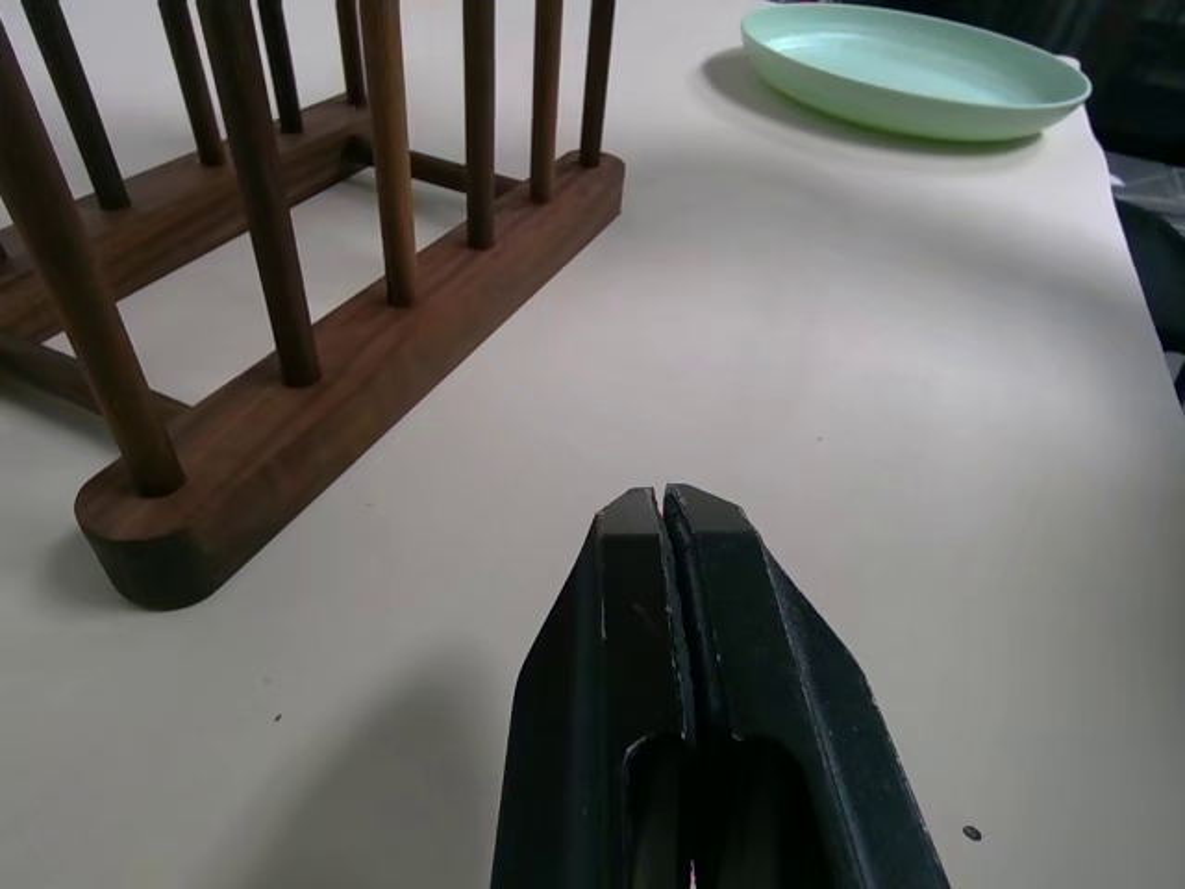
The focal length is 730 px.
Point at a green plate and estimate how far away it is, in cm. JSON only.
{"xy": [910, 67], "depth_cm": 45.6}
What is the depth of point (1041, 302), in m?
0.261
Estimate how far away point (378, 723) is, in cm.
12.2
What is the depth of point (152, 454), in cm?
12.4
